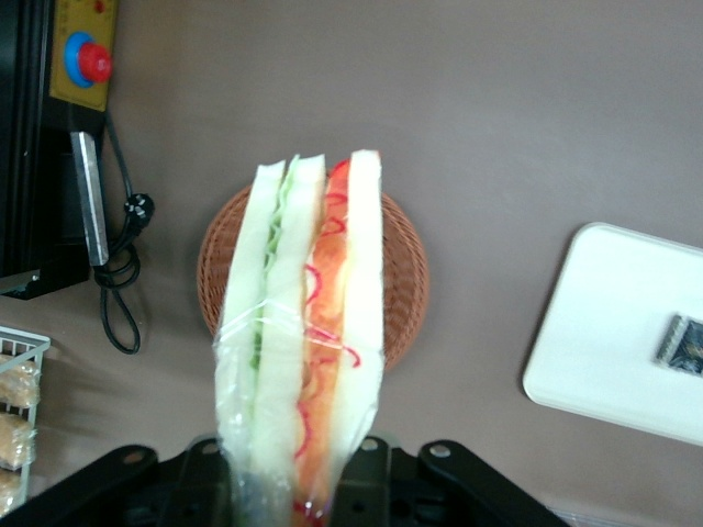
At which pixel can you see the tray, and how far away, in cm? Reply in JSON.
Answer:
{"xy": [599, 351], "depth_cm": 60.2}

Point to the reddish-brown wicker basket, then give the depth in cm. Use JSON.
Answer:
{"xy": [400, 276], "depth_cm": 56.4}

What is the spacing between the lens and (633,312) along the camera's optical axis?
1.934 ft

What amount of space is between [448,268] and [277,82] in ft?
1.092

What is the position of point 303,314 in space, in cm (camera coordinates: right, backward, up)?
(-1.6, -13.7, -1.5)

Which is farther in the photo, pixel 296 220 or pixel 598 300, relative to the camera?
pixel 598 300

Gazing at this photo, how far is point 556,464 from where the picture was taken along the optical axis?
0.640 m

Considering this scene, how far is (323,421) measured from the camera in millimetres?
121

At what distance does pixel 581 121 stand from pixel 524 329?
11.27 inches

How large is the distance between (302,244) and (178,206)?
1.584 ft

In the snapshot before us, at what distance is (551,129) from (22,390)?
81.0 cm

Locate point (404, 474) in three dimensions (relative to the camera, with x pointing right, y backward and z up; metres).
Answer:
(0.013, -0.109, -0.053)

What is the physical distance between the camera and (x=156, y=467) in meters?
0.112

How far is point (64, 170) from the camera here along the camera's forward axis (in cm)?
49.3

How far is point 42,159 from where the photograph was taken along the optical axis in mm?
456

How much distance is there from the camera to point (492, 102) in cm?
54.2

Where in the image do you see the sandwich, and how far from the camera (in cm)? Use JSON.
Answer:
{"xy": [302, 329], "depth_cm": 13.5}

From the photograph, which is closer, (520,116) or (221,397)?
(221,397)

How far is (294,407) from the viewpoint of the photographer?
4.81 inches

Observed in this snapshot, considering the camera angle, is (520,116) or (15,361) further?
(15,361)
